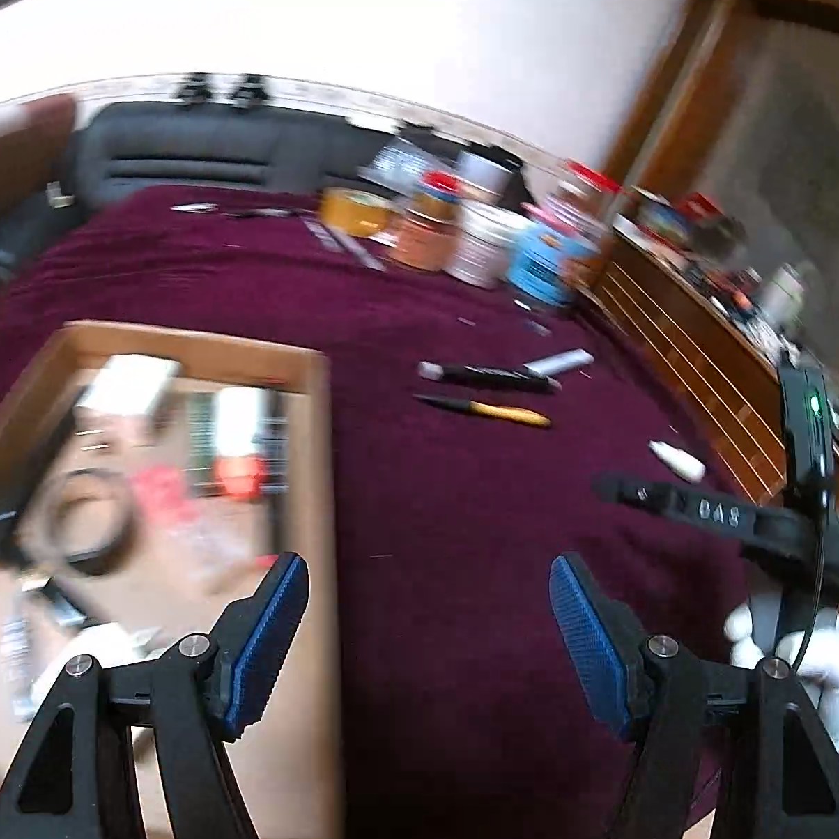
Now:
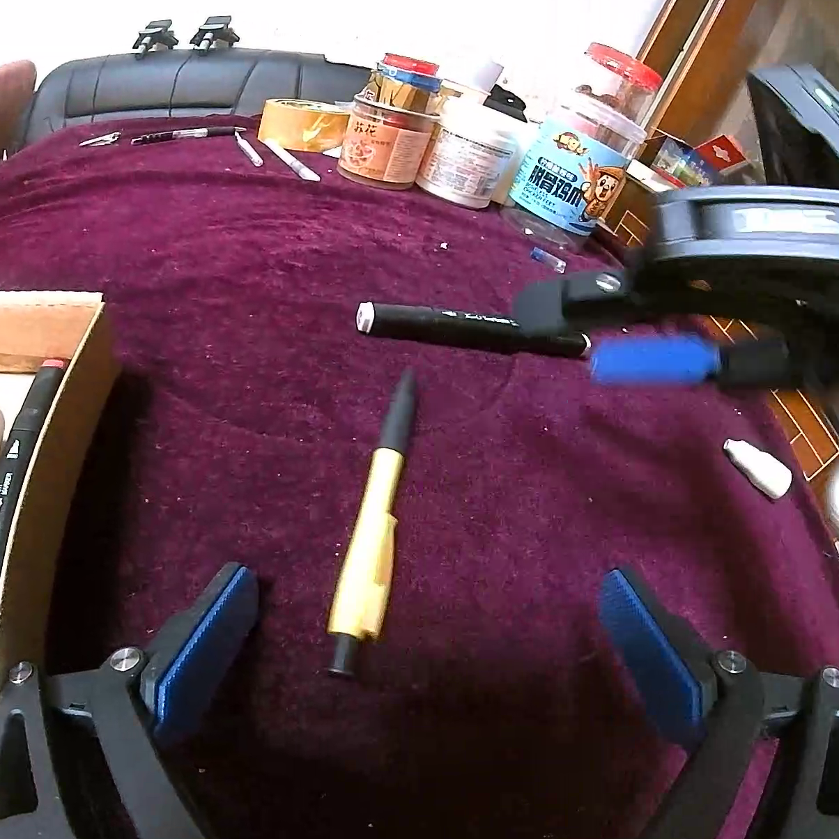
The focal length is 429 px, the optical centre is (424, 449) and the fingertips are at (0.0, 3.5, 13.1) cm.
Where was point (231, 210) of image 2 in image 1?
[332, 291]
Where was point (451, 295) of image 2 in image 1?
[476, 356]
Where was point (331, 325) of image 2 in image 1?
[406, 376]
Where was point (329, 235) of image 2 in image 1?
[396, 315]
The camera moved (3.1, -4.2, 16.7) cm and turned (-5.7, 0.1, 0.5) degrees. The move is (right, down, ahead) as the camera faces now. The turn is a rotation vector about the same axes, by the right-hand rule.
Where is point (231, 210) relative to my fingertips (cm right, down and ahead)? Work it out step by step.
Same point in image 1: (332, 291)
Lens distortion: too large to triangulate
Estimated depth ≈ 24.1 cm
Right of the camera ≈ -13.3 cm
Down from the camera ≈ -16.5 cm
Offset = (right, down, depth) - fingertips = (-13.3, -16.5, 24.1) - (0.0, 3.5, 13.1) = (-13.3, -20.0, 11.0) cm
Between the fingers? no
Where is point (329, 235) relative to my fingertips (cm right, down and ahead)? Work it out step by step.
Same point in image 1: (396, 315)
Lens distortion: too large to triangulate
Estimated depth ≈ 25.3 cm
Right of the camera ≈ -6.3 cm
Down from the camera ≈ -14.2 cm
Offset = (right, down, depth) - fingertips = (-6.3, -14.2, 25.3) - (0.0, 3.5, 13.1) = (-6.3, -17.7, 12.2) cm
Between the fingers? no
